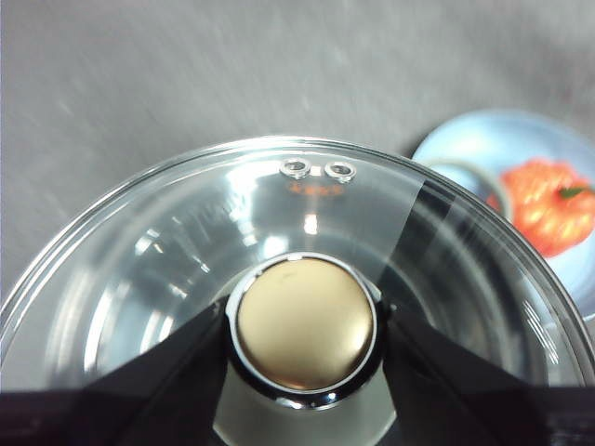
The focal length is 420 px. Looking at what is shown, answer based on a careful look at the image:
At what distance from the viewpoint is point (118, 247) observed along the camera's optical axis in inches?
6.41

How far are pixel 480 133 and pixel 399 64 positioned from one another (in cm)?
11.8

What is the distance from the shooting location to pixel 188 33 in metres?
0.48

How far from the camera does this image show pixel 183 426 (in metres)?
0.09

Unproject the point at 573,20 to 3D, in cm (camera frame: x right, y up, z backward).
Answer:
(31.4, 23.7, -49.2)

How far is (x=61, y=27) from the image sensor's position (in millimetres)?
484

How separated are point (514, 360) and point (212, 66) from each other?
0.41m

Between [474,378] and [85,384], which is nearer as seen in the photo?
[474,378]

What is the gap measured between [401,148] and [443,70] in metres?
0.12

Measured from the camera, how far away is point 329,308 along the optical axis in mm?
107

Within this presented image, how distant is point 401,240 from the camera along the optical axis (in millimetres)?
182

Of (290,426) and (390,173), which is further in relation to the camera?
(390,173)

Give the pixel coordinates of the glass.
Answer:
(140, 280)

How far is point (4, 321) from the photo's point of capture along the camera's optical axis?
0.14m

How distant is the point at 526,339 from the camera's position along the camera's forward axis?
0.505ft

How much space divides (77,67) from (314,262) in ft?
1.50

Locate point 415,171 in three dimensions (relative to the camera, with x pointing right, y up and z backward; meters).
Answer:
(0.047, 0.022, -0.178)

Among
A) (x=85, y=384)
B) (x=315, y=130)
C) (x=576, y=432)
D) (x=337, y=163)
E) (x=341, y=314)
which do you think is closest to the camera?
(x=576, y=432)
